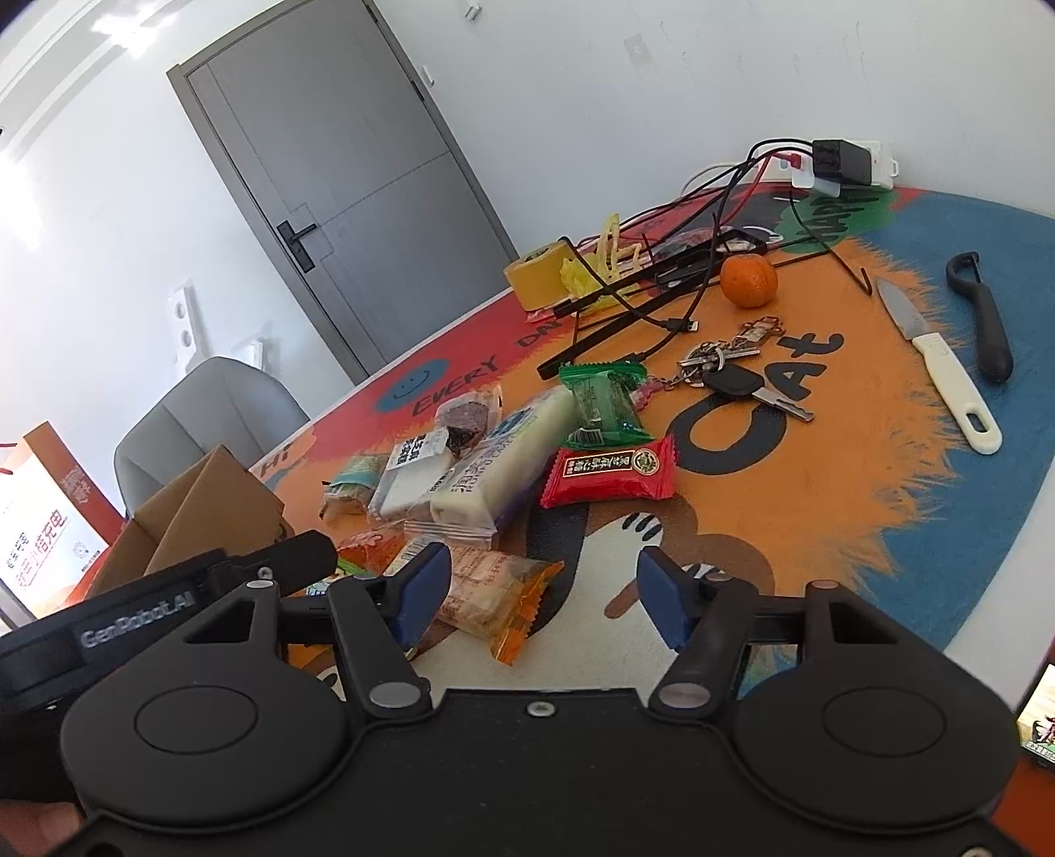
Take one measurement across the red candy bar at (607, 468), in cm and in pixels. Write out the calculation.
True span: about 2.4 cm
Edges: (606, 449), (610, 499)
Span in pixels = sqrt((610 - 606)^2 + (499 - 449)^2) = 50 px
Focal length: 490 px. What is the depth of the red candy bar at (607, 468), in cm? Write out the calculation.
Depth = focal length * true span / span in pixels = 490 * 2.4 / 50 = 23.5 cm
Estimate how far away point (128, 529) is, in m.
0.31
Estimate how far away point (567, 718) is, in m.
0.05
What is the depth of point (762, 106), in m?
0.49
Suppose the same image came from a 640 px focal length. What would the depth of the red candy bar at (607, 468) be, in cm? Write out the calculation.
Depth = focal length * true span / span in pixels = 640 * 2.4 / 50 = 30.7 cm
